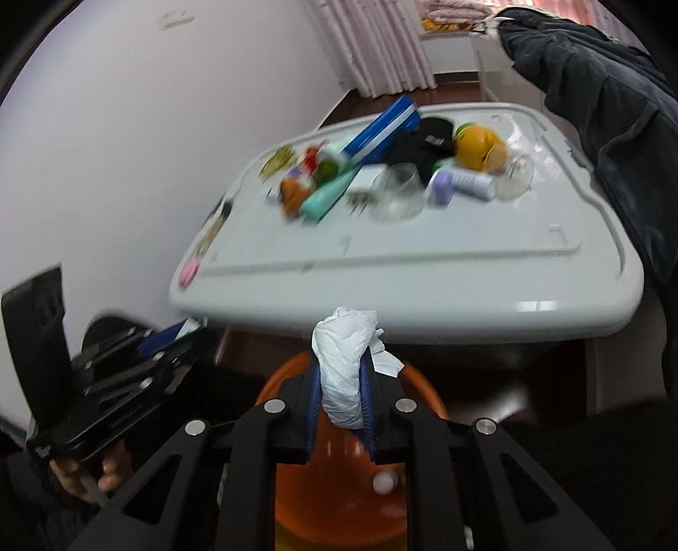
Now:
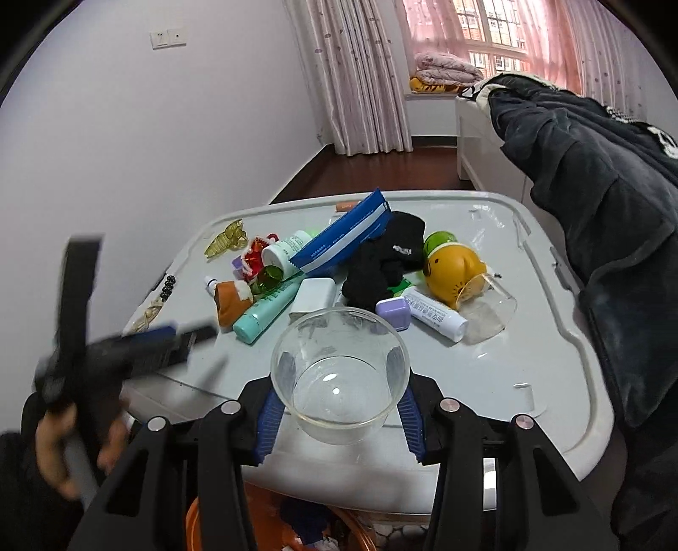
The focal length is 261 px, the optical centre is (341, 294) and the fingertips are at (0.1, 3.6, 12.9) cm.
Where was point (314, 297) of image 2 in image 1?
[367, 177]
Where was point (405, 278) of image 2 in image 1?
[440, 161]
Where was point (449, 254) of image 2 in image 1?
[472, 132]
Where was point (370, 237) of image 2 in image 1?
[405, 130]
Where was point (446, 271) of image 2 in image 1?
[470, 143]
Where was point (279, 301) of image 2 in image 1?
[338, 186]
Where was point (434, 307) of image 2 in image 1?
[466, 173]
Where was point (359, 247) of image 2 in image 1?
[398, 138]
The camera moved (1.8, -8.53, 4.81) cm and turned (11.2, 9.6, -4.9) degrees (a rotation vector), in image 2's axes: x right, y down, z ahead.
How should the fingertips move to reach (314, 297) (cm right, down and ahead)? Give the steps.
Same point in image 1: (367, 177)
Lens distortion: too large to triangulate
Estimated depth ≈ 27.2 cm
Right of the camera = (x − centre x) × depth ÷ focal length = (314 − 341) × 27.2 ÷ 261 = -2.8 cm
Down from the camera = (y − centre y) × depth ÷ focal length = (297 − 294) × 27.2 ÷ 261 = 0.3 cm
Offset = (right, down, depth) − fingertips = (-2.8, 0.3, 27.2) − (0.1, 3.6, 12.9) = (-2.9, -3.3, 14.3) cm
Would closing now pinch that exact spot? no
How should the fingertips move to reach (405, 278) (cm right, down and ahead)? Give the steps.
Same point in image 1: (440, 161)
Lens distortion: too large to triangulate
Estimated depth ≈ 29.2 cm
Right of the camera = (x − centre x) × depth ÷ focal length = (405 − 341) × 29.2 ÷ 261 = 7.2 cm
Down from the camera = (y − centre y) × depth ÷ focal length = (278 − 294) × 29.2 ÷ 261 = -1.8 cm
Offset = (right, down, depth) − fingertips = (7.2, -1.8, 29.2) − (0.1, 3.6, 12.9) = (7.1, -5.4, 16.3) cm
Would closing now pinch that exact spot? no
